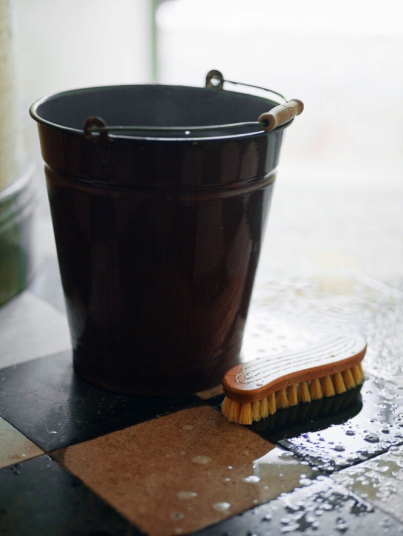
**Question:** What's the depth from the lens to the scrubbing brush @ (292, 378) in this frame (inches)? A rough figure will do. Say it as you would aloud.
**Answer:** Forty-four inches.

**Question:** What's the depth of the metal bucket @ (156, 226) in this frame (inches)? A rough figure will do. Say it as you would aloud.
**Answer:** Forty-two inches.

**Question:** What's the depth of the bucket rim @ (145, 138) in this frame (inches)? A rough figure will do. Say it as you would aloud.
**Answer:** Forty inches.

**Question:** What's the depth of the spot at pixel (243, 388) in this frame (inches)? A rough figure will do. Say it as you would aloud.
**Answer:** Forty-two inches.

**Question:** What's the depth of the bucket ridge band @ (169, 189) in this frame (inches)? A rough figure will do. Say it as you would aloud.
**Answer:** Forty-one inches.

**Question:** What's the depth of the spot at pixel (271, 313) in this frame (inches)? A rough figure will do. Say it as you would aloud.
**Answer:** Fifty-four inches.

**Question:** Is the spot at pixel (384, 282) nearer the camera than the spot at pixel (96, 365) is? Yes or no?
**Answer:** No.

